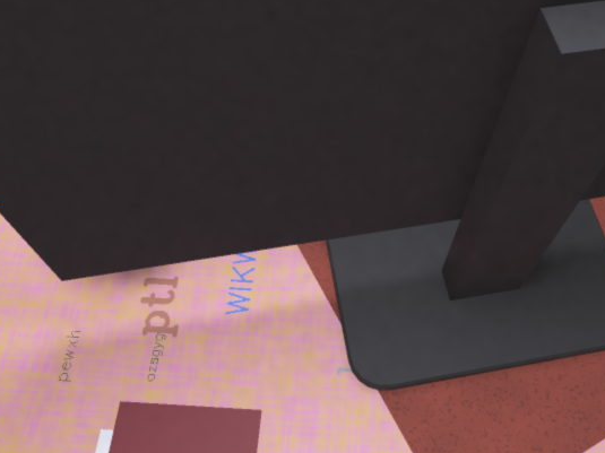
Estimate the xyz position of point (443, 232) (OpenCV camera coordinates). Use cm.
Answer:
(11.2, 0.5, 51.2)

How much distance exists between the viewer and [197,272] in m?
0.52

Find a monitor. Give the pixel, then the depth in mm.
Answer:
(355, 64), 274 mm

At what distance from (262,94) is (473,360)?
275 mm

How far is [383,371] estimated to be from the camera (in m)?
0.46

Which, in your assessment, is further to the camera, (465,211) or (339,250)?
(339,250)

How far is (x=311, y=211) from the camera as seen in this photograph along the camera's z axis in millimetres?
385

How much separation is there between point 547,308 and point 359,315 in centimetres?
14.1

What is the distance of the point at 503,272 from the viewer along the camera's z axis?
1.480ft

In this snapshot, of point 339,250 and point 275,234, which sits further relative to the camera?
point 339,250

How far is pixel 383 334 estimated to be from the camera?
47.6 centimetres

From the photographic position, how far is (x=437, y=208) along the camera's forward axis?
406mm

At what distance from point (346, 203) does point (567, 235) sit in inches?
8.76

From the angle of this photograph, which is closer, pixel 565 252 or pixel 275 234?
pixel 275 234

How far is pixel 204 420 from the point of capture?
0.46m

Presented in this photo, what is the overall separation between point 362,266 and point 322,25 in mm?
275

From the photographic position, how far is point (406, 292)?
0.49 m

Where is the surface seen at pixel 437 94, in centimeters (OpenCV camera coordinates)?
(6.3, -6.2, 30.1)
